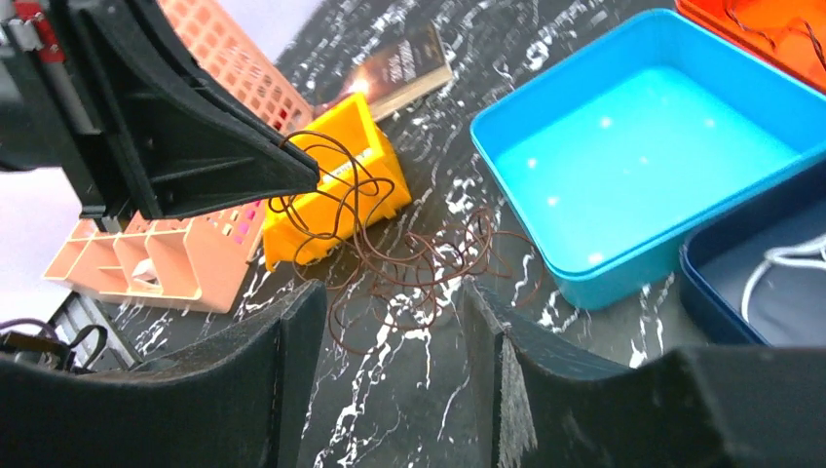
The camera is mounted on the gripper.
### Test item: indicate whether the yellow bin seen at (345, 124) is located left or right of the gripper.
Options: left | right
left

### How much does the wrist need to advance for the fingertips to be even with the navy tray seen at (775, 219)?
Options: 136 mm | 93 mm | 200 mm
93 mm

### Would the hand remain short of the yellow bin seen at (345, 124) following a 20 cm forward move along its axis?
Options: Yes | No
Yes

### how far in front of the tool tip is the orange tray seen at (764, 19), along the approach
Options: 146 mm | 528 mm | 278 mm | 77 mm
278 mm

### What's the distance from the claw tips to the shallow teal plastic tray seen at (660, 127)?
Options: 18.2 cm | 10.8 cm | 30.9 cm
30.9 cm

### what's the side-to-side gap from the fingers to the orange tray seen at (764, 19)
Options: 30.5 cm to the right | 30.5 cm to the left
30.5 cm to the right

